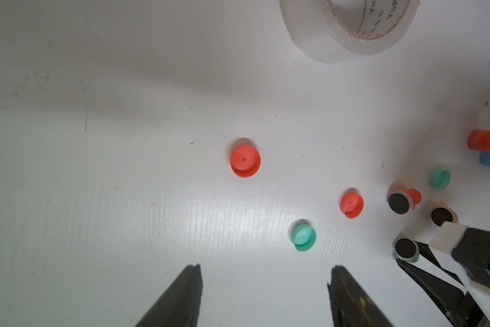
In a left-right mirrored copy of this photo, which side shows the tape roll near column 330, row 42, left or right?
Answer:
left
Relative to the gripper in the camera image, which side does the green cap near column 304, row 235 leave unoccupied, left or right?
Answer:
left
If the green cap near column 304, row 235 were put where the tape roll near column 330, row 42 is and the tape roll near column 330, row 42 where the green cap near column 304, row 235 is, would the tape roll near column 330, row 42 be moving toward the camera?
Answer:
no
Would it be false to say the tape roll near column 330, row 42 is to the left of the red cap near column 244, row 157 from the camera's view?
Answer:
yes
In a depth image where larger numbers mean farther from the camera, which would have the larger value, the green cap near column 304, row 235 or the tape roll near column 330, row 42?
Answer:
the green cap
